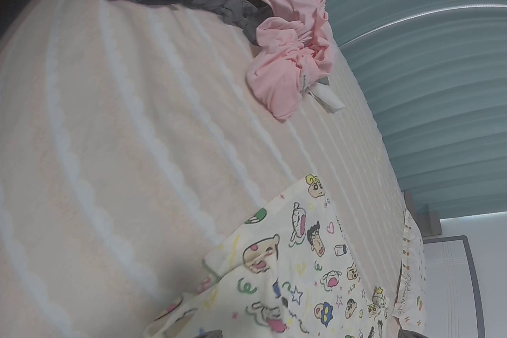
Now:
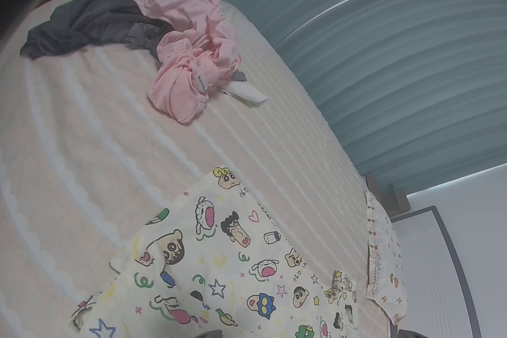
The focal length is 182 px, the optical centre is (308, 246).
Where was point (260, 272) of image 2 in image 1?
[327, 282]
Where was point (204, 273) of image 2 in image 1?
[290, 280]
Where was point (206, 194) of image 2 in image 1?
[299, 200]
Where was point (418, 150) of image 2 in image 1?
[460, 178]
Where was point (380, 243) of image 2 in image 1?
[412, 265]
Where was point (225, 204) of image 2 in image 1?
[313, 213]
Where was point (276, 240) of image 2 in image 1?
[343, 253]
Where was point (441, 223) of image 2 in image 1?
[469, 254]
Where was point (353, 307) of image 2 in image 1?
[383, 323]
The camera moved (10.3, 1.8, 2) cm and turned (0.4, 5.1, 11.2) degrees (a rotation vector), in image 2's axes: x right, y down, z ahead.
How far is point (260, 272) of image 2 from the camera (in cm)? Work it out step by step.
In image 1: (327, 282)
Lens distortion: small
Corrected for the turn = (327, 282) rotated by (-0.4, -5.1, -11.2) degrees = (318, 280)
Disparity in x = 318 − 260 = 58 px
Pixels from centre = 318 − 308 = 10 px
Depth = (focal length × move right − pixels from centre × move ahead) / disparity = (182 × 10.3 − 10 × 2) / 58 = (1874.6 − 20) / 58 = 1854.6 / 58 = 32.0 cm
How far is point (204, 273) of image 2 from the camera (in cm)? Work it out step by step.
In image 1: (290, 280)
Lens distortion: too large to triangulate
Depth ≈ 22.2 cm
